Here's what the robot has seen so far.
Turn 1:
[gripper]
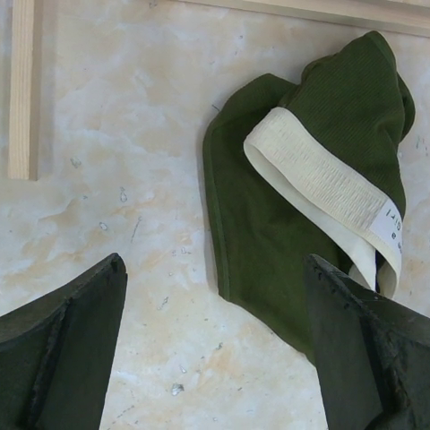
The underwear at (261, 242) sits 0.14 m from the gripper's fingertips.
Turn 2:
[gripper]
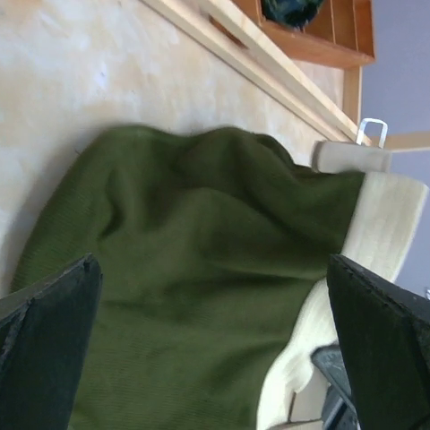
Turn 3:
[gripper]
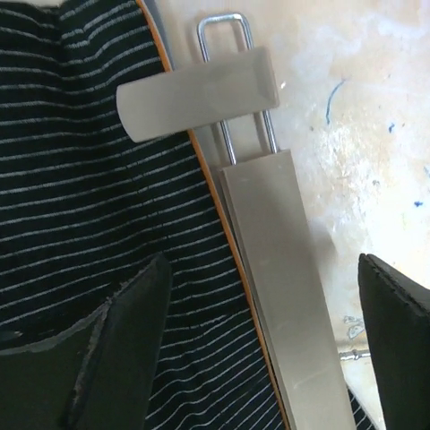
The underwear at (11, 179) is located 0.09 m from the end effector's fingertips.
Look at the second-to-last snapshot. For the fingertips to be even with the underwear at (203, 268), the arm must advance 0.06 m.
